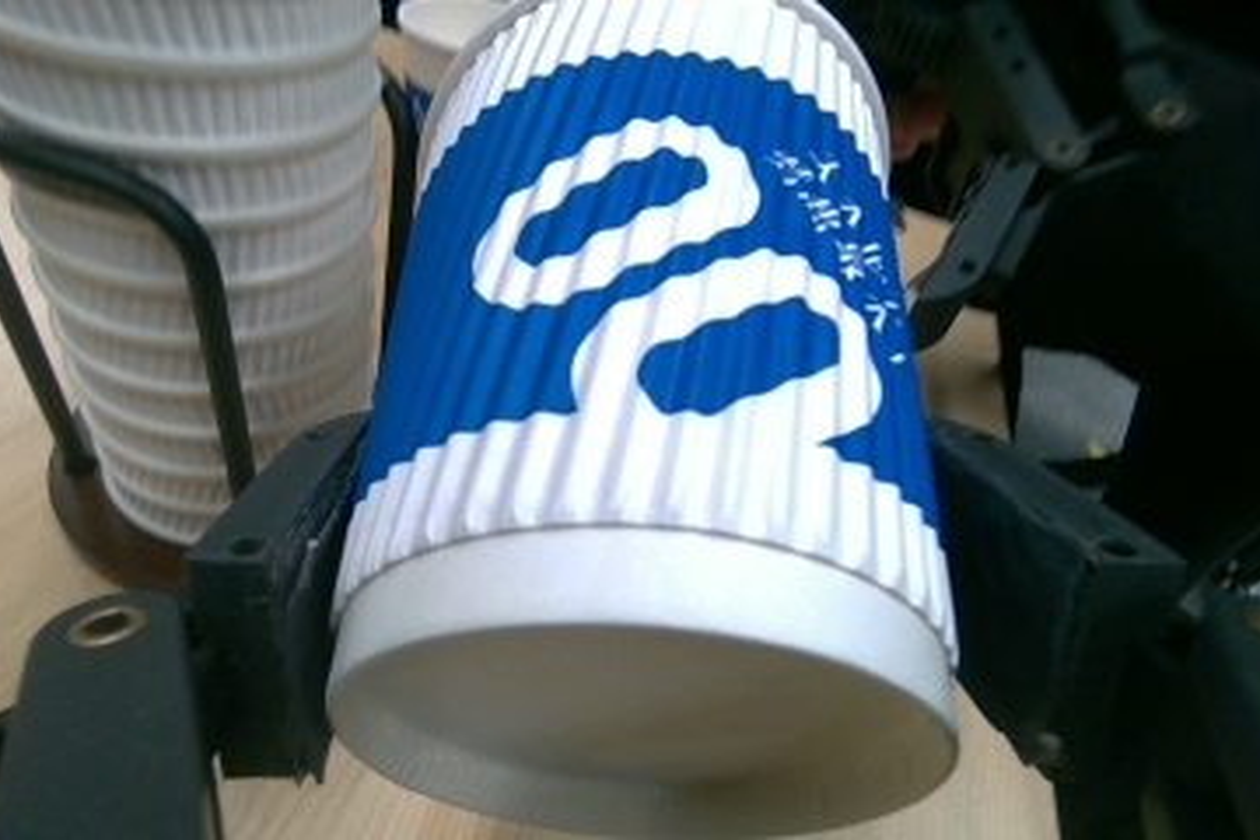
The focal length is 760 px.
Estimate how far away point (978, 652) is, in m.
0.081
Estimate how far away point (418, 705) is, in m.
0.070
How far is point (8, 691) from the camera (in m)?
0.188
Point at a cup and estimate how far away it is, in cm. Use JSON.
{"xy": [645, 642], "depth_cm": 5.5}
